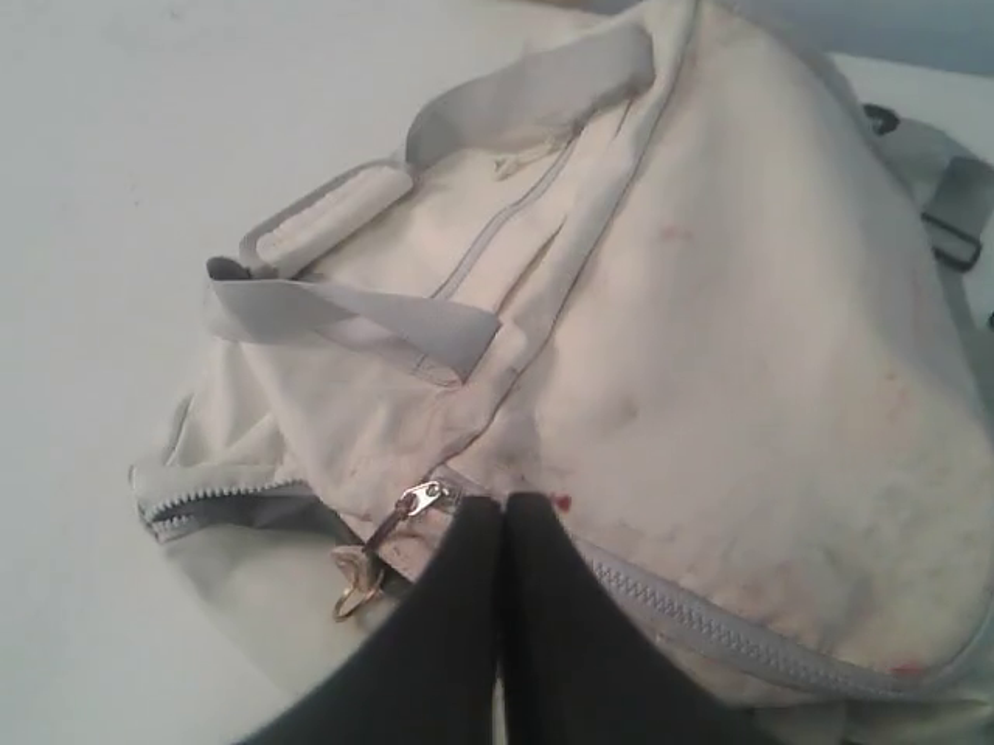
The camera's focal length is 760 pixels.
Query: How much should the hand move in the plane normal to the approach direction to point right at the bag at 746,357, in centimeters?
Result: Right 11.7 cm; down 6.4 cm
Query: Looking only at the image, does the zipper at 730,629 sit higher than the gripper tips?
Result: No
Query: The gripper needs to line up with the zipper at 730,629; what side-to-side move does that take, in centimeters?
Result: Right 8.3 cm
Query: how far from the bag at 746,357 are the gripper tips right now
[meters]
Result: 0.270 m
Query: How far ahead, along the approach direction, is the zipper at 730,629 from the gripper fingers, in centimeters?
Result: 12.1 cm
